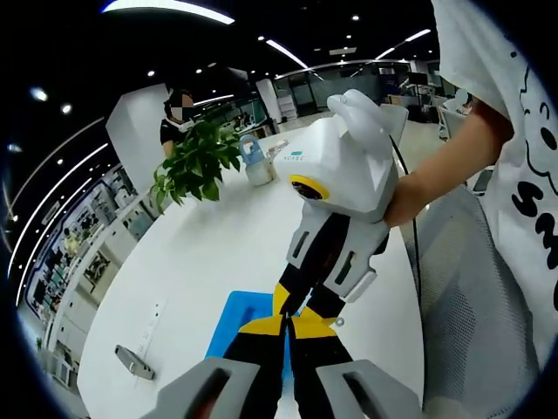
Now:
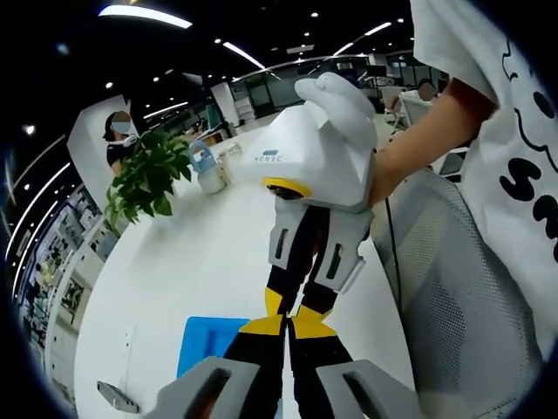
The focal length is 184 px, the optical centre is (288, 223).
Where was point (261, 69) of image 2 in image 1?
[304, 68]
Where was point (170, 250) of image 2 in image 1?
[213, 233]
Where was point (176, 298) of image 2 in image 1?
[215, 276]
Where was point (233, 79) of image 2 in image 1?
[276, 77]
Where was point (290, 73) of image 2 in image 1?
[333, 75]
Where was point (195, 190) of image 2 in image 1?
[242, 180]
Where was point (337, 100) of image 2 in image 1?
moved
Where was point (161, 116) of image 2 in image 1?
[203, 107]
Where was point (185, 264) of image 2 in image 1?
[227, 246]
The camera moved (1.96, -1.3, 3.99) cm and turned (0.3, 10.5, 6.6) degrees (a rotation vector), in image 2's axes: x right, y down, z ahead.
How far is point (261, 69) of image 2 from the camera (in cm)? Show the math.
In image 1: (304, 68)
Lens distortion: too large to triangulate
Depth by eye: about 386.9 cm
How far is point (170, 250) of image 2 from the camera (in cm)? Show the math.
In image 1: (213, 233)
Lens distortion: too large to triangulate
Depth by eye: about 48.7 cm
